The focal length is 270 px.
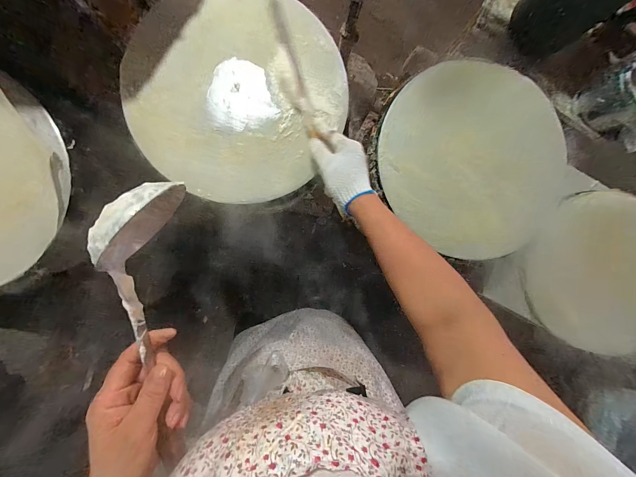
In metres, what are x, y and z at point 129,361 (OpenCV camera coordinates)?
(-0.184, 0.120, 0.265)

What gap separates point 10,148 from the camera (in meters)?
0.439

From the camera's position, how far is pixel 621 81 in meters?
0.553

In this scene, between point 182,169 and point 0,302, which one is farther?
point 0,302

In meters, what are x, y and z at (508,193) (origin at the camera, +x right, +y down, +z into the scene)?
(0.365, -0.087, 0.517)

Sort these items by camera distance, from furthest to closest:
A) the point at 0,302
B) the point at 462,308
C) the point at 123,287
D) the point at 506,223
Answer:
the point at 0,302
the point at 506,223
the point at 462,308
the point at 123,287

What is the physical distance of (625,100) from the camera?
54.8cm

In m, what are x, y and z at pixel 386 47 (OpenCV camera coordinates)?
(0.362, -1.016, 1.436)

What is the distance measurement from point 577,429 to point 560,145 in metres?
0.558

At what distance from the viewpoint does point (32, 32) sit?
0.588 metres

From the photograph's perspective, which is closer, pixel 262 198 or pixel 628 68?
pixel 262 198

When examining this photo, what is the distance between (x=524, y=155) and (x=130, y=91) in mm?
730

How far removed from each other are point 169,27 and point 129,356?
1.681ft

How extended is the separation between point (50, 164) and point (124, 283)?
14.31 inches

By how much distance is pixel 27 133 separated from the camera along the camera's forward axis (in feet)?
1.438

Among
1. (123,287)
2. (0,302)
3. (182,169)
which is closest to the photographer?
(123,287)

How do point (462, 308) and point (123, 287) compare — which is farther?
point (462, 308)

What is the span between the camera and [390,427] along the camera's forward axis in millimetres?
231

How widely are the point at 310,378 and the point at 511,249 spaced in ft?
1.476

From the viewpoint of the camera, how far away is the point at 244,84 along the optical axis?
47.3cm

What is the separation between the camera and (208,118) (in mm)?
463

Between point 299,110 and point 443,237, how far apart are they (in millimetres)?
351

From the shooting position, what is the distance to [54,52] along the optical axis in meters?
0.618
